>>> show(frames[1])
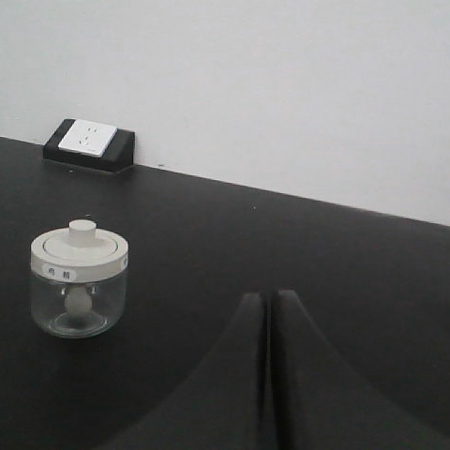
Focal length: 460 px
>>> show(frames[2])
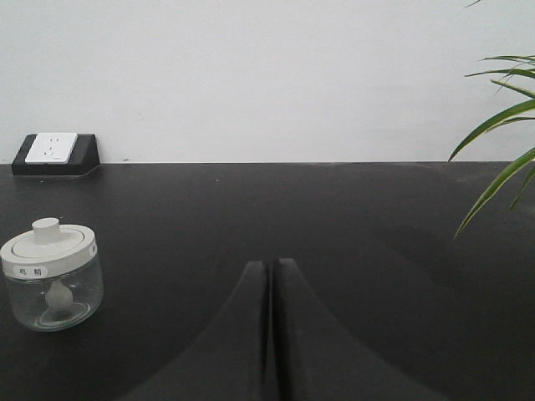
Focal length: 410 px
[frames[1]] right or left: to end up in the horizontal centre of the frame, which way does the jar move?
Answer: right
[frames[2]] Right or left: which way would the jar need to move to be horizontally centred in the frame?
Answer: right
